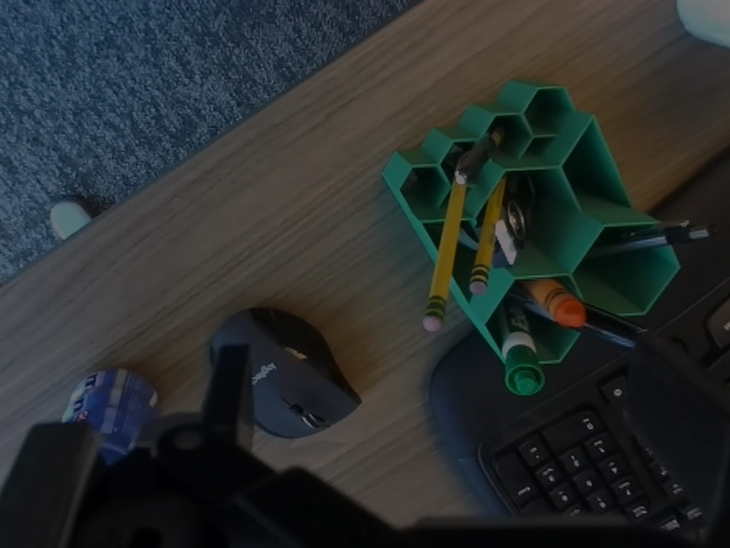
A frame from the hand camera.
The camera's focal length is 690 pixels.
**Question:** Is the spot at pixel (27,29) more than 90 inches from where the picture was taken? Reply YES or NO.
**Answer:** NO

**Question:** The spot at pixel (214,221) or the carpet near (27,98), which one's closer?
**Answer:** The spot at pixel (214,221)

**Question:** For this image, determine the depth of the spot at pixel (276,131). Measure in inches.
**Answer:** 15.8 inches

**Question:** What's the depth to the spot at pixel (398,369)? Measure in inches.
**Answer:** 18.7 inches

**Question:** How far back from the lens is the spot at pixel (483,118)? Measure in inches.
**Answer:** 15.2 inches

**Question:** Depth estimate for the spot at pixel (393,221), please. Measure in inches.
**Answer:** 17.1 inches

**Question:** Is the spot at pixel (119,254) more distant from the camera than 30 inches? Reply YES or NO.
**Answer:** NO

